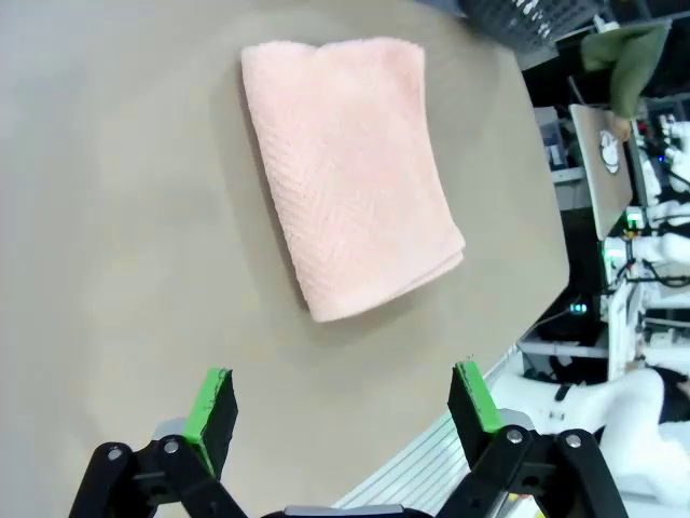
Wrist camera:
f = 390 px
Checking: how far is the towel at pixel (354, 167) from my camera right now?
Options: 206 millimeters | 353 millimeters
353 millimeters
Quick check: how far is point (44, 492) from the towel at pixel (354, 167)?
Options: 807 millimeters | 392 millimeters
392 millimeters
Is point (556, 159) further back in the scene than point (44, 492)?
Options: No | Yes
Yes
